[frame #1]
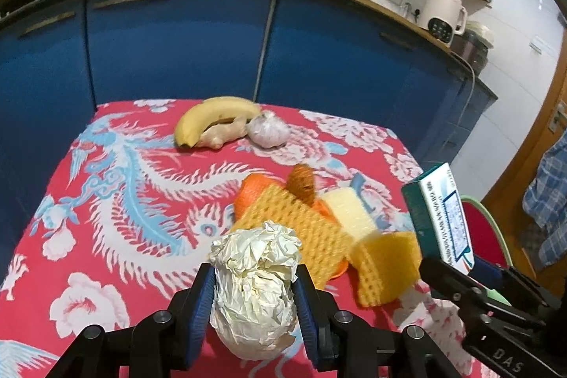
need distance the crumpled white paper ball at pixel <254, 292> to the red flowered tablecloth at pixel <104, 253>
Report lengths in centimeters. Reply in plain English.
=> The direct distance between the crumpled white paper ball at pixel <254, 292> and the red flowered tablecloth at pixel <104, 253> works out to 15.5 cm.
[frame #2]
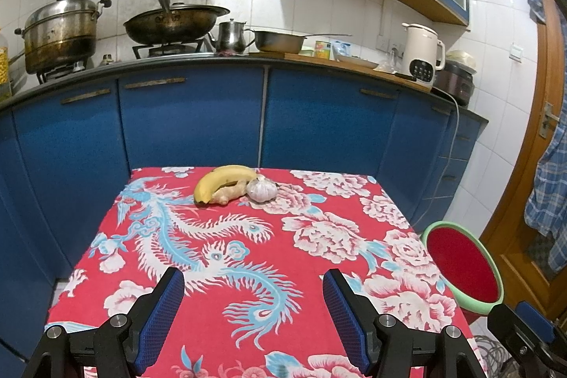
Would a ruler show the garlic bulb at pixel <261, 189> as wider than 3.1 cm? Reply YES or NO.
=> YES
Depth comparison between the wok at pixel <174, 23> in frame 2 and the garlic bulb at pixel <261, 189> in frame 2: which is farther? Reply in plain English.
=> Of the wok at pixel <174, 23> in frame 2 and the garlic bulb at pixel <261, 189> in frame 2, the camera is farther from the wok.
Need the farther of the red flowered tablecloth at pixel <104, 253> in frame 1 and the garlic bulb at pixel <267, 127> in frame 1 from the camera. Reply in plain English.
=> Depth comparison of the red flowered tablecloth at pixel <104, 253> in frame 1 and the garlic bulb at pixel <267, 127> in frame 1: the farther is the garlic bulb.
